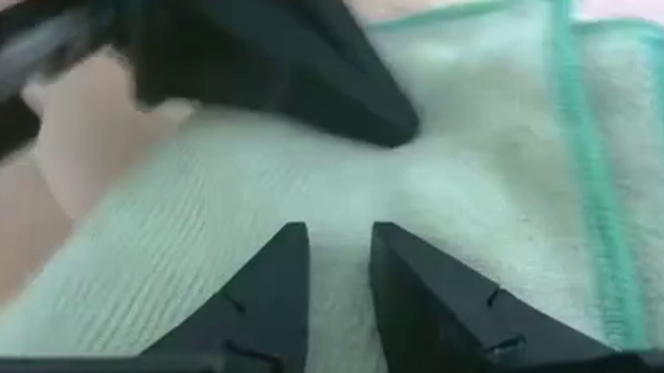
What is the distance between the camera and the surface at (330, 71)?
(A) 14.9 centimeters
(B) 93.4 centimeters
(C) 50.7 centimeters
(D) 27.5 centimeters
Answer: (A) 14.9 centimeters
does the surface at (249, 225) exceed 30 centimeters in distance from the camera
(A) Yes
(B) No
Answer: (B) No
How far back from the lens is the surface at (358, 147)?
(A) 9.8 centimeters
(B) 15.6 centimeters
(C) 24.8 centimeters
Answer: (B) 15.6 centimeters
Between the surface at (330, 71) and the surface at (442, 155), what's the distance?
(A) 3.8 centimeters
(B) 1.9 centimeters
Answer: (A) 3.8 centimeters
